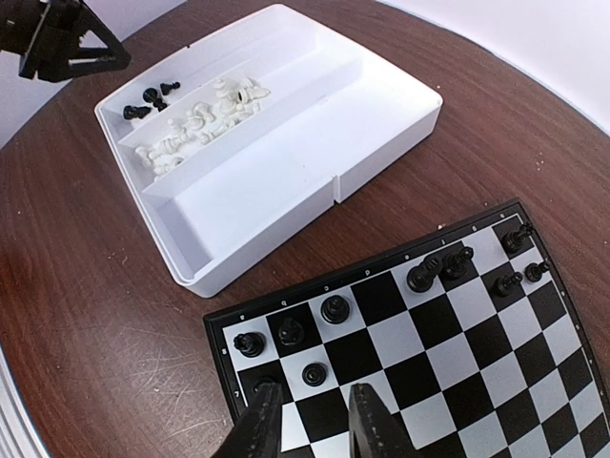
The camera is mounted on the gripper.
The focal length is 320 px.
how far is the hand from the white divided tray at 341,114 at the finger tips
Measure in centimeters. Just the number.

27.7

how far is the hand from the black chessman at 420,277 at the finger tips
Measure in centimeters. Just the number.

14.4

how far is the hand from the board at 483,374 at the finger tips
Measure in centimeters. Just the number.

16.2

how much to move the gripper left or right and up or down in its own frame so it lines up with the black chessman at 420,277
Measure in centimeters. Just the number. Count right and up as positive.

[7.5, -3.1]

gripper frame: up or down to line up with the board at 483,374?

down

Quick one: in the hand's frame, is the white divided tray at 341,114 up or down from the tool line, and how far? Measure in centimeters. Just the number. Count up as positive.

6.5

